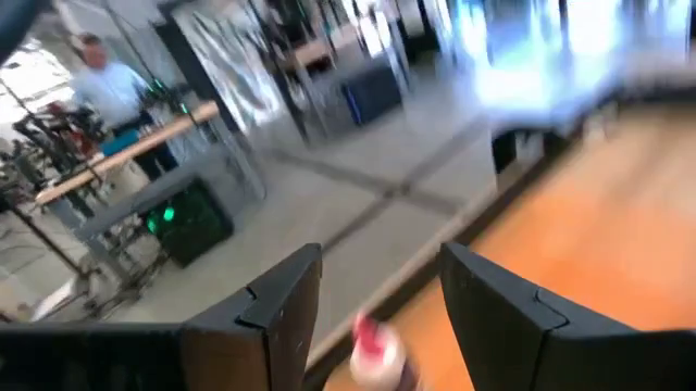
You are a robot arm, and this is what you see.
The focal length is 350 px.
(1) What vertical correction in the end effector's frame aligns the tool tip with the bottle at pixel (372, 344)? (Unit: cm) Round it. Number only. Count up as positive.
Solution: -9
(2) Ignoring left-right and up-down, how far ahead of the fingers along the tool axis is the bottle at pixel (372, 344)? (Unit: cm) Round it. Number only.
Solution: 6
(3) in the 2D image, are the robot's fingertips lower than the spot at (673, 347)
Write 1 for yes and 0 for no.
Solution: 0
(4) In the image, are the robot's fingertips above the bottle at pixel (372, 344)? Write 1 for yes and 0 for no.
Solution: 1
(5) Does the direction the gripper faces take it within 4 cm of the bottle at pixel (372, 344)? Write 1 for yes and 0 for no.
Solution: 0
